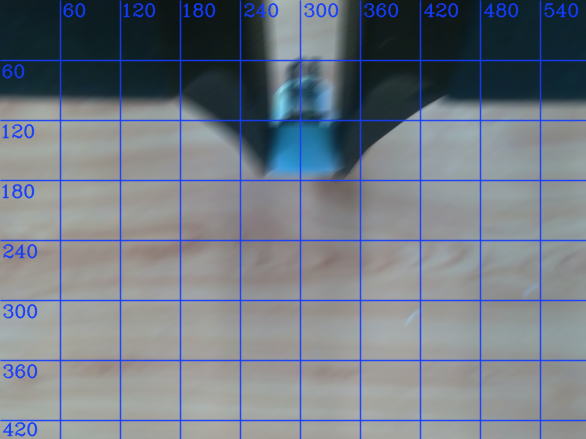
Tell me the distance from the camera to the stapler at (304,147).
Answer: around 120 millimeters
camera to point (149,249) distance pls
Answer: around 257 millimeters
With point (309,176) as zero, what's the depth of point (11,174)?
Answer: around 41 millimeters
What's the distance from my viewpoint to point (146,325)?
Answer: around 258 millimeters
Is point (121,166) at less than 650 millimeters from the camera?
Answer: yes
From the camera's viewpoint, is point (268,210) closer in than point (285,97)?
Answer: no
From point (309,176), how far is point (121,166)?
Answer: around 125 millimeters
